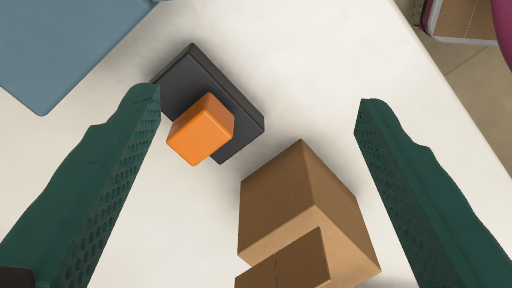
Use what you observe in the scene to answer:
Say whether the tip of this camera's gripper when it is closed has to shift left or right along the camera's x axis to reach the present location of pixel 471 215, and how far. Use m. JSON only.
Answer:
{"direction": "right", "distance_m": 0.053}

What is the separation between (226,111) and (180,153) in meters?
0.06

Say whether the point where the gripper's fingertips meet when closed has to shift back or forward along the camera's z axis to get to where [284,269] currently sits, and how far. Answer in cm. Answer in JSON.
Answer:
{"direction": "forward", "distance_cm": 17.9}

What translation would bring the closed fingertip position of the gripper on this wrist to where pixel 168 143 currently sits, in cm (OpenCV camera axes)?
(-8.5, 1.4, 21.9)

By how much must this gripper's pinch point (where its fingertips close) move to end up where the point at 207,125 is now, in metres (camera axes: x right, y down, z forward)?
(-0.047, -0.003, 0.209)

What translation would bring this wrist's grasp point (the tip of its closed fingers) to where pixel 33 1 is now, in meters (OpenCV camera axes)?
(-0.160, -0.087, 0.120)

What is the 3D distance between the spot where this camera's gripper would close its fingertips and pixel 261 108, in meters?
0.31

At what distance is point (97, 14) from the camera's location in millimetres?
292

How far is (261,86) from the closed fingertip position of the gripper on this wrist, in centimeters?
29.7

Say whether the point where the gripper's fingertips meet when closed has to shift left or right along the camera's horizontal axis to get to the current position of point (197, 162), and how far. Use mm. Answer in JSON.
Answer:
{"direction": "left", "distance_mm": 59}

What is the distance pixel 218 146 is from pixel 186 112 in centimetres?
5.1

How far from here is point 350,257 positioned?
1.365 feet

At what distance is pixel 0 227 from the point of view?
0.56m

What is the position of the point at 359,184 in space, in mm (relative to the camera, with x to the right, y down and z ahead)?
(135, 53, 530)

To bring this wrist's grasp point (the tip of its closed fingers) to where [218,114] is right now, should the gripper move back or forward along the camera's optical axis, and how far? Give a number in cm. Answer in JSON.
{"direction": "forward", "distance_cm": 21.9}

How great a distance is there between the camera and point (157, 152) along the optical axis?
0.50 m

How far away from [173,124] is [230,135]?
0.217 ft

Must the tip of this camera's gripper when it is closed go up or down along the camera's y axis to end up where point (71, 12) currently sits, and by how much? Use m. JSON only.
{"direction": "up", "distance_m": 0.080}

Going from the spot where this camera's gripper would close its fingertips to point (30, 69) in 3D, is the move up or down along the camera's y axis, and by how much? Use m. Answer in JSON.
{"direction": "up", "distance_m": 0.043}

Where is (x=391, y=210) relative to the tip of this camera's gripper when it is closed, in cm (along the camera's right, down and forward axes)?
(4.0, 3.5, -4.4)
